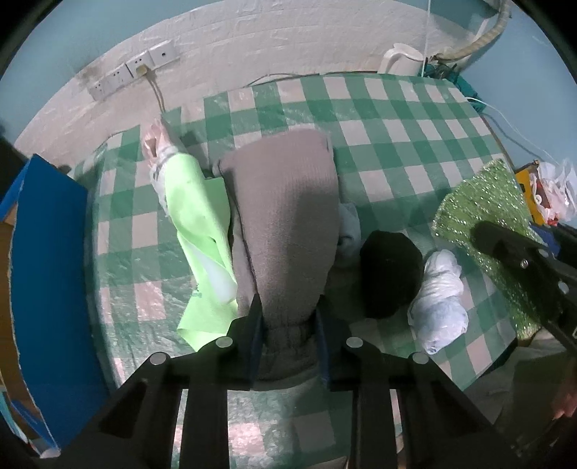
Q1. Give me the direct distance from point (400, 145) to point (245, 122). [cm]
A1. Roughly 18.3 centimetres

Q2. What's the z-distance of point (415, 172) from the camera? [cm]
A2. Roughly 21.4 centimetres

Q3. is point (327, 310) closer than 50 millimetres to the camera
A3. No

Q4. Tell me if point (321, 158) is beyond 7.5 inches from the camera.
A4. No

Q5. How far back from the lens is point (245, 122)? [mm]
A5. Roughly 218 millimetres

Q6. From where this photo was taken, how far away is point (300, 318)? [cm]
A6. Roughly 10.2 centimetres

